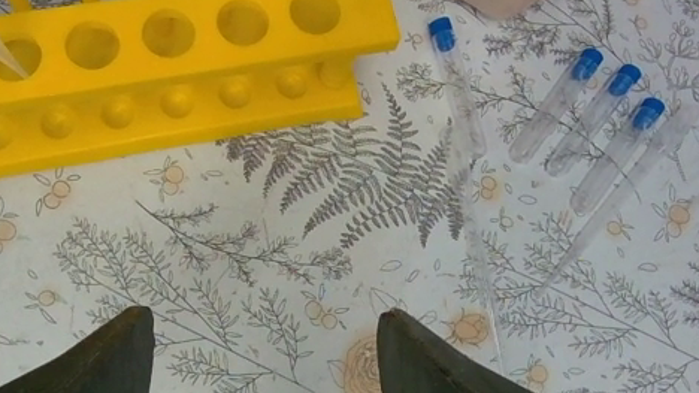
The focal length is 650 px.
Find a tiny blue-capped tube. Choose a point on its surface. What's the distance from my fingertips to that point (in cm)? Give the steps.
Where the fingertips would meet: at (264, 324), depth ≈ 14.9 cm
Tiny blue-capped tube: at (562, 94), depth ≈ 38.2 cm
Forward = object depth - fingertip depth = 38.2 - 14.9 = 23.3 cm
Right of the fingertips ≈ 17.6 cm
Down from the fingertips ≈ -10.8 cm
Straight-line distance = √(forward² + right² + down²) = √(23.3² + 17.6² + (-10.8)²) = 31.1 cm
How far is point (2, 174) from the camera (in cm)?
34.0
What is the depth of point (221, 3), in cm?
27.5
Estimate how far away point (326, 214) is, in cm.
35.8
